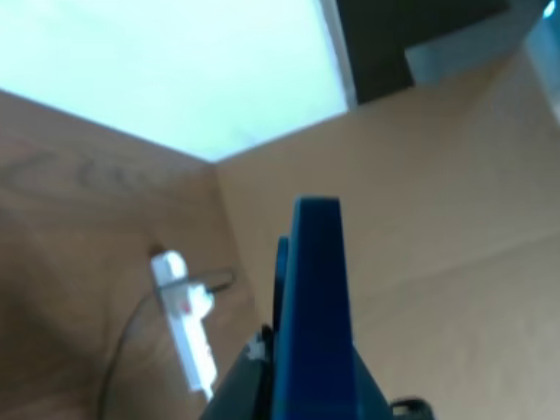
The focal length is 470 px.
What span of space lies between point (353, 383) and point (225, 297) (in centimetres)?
91.3

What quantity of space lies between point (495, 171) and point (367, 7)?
0.446 m

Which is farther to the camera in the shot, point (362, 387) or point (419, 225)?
point (419, 225)

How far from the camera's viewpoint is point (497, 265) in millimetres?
988

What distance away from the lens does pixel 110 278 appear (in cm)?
60.7

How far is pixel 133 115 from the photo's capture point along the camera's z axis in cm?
71.7

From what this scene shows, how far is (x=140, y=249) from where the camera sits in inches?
27.64

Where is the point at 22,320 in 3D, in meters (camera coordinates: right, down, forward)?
(-0.239, 0.102, 0.449)

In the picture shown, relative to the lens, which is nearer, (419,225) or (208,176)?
(419,225)

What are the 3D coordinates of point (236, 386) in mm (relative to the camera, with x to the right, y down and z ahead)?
(-7, 27, 74)

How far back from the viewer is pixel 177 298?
69.4 centimetres

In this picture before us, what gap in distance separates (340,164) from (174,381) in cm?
60.8

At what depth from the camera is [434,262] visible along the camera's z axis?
1021 millimetres

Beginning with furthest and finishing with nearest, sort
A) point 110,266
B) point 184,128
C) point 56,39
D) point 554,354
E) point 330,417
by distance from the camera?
point 554,354 > point 184,128 > point 110,266 > point 56,39 > point 330,417

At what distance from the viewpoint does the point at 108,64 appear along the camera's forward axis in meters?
0.539

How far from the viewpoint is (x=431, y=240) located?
1.023 m

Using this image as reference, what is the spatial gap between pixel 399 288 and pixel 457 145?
342mm

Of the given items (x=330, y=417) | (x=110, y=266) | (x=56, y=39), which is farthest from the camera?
(x=110, y=266)

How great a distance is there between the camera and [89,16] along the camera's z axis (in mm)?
442

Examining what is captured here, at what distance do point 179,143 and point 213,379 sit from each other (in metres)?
0.443

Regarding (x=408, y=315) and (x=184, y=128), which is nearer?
(x=184, y=128)

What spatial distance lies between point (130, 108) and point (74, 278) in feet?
0.875

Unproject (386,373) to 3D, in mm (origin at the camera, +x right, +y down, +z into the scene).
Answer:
(238, 363, 1037)
